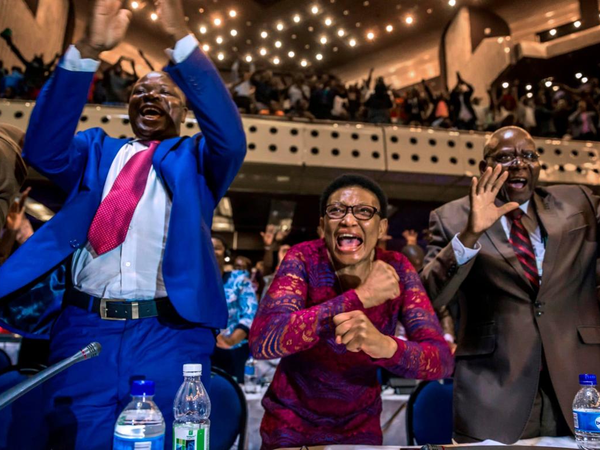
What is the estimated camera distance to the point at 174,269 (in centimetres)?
135

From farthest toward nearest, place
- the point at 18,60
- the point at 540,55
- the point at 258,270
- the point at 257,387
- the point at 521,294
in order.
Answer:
the point at 540,55, the point at 18,60, the point at 258,270, the point at 257,387, the point at 521,294

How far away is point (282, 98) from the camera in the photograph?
28.1 ft

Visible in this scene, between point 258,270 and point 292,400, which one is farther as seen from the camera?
point 258,270

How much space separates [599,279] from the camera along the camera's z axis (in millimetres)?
2681

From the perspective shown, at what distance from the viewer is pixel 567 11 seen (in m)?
12.7

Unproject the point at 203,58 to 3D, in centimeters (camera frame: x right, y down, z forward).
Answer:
(-27, -47, 134)

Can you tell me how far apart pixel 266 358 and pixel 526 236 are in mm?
1198

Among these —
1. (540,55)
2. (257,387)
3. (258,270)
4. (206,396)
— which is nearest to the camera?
(206,396)

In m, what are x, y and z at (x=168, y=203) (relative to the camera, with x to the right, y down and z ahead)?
(-0.43, -0.07, 1.52)

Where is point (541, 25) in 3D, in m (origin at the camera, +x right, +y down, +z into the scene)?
(6.79, -5.62, 13.08)

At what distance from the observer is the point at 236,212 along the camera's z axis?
11228 mm

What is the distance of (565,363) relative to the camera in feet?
5.37

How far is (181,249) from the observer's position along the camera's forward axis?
137cm

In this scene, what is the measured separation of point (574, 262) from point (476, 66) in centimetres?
1273

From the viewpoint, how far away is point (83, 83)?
1357 millimetres

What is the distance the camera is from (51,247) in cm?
136

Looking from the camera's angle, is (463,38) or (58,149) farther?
(463,38)

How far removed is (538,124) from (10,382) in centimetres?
885

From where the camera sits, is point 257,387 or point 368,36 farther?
point 368,36

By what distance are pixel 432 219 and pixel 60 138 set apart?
4.95 ft

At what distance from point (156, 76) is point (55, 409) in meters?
1.14

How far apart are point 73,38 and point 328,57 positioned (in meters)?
7.11
